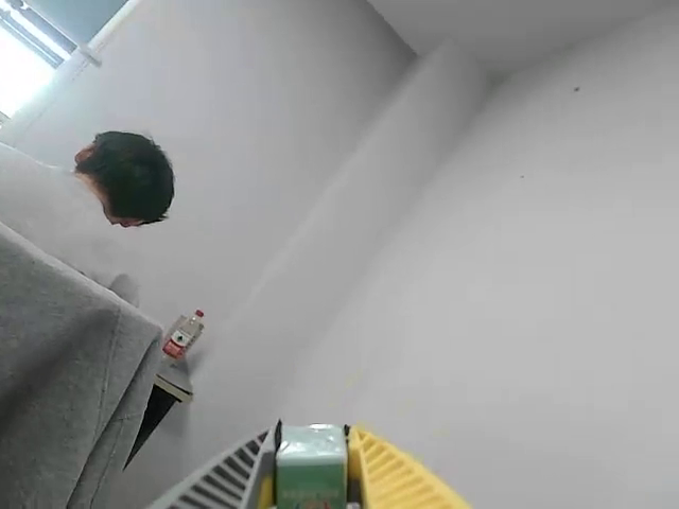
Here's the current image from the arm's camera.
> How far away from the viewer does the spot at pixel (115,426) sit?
It's 53.6 centimetres away.
